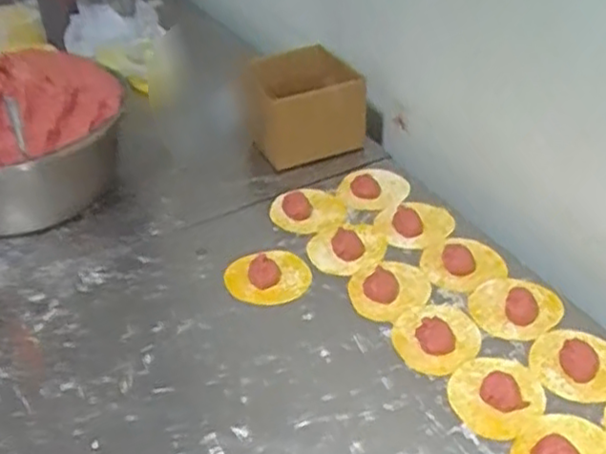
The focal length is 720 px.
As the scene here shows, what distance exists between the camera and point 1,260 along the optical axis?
0.83 meters

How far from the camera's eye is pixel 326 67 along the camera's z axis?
866 mm

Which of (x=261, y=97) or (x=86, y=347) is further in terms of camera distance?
(x=261, y=97)

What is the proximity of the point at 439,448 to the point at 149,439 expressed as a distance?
0.803 ft

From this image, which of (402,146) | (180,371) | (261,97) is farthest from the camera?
(402,146)

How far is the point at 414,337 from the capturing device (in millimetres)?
689

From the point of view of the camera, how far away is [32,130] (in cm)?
76.3

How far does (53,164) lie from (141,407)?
282mm

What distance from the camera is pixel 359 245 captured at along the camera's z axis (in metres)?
0.78

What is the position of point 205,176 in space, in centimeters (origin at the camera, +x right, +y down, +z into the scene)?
(-12.4, -6.4, 92.0)

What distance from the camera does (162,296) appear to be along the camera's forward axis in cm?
74.2

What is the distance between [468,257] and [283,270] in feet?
0.64

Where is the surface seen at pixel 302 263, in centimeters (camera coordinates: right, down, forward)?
(-0.1, 3.9, 77.2)

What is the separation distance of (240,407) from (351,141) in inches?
15.94

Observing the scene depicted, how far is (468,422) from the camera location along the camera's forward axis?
2.009 feet

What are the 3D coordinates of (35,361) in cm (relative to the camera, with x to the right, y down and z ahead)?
(-25.6, 12.9, 69.4)

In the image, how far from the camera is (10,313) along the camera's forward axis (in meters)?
0.74

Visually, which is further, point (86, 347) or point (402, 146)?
point (402, 146)

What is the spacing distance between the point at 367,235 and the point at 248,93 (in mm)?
218

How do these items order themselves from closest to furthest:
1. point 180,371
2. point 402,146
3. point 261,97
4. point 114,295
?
point 180,371 → point 114,295 → point 261,97 → point 402,146

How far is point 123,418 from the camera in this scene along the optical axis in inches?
25.07

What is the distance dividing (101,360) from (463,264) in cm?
37.5

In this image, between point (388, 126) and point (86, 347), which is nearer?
point (86, 347)
